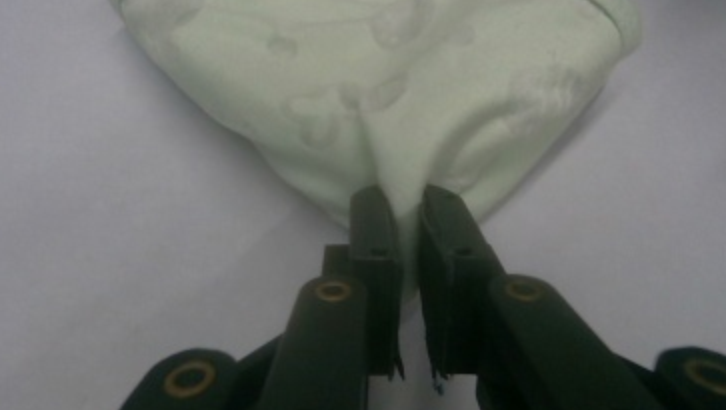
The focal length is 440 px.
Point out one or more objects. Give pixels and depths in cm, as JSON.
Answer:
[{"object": "pouch", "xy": [375, 69], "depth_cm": 10.2}]

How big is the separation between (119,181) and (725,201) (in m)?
0.177

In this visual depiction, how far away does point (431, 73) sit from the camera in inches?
3.71

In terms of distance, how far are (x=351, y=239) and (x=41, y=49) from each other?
0.130 metres

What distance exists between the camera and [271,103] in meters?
0.096

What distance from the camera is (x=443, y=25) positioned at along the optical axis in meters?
0.104

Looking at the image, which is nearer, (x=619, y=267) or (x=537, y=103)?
(x=537, y=103)

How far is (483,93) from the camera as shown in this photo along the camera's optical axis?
3.58 inches

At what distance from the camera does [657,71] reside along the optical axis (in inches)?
6.08

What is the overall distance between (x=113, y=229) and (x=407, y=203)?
78mm

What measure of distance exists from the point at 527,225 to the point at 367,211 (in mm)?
60

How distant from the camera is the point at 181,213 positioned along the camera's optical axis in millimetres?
115

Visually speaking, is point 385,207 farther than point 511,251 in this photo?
No

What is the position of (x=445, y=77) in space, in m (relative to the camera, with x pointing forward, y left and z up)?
(0.093, -0.018, 0.028)

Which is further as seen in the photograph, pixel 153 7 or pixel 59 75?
pixel 59 75

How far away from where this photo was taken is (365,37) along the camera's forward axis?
4.25 inches

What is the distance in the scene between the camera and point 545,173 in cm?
13.1

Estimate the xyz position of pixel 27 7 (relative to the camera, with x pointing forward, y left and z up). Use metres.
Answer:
(0.143, 0.114, 0.067)
